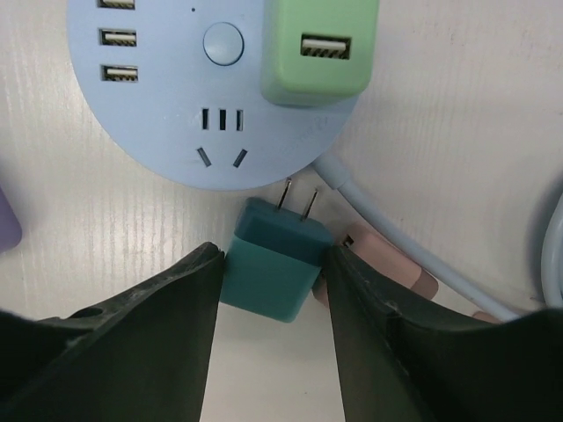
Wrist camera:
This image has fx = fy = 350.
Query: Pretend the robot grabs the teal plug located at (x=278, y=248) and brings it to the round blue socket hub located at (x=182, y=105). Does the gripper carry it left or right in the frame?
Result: left
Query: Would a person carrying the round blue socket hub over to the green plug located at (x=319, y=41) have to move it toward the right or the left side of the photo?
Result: right
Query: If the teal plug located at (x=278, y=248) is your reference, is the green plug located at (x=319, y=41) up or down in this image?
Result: up
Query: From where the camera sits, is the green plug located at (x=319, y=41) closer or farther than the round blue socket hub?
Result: closer
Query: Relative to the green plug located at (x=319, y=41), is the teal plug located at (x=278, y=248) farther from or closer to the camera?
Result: farther
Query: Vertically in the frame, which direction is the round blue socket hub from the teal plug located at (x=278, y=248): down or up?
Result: up
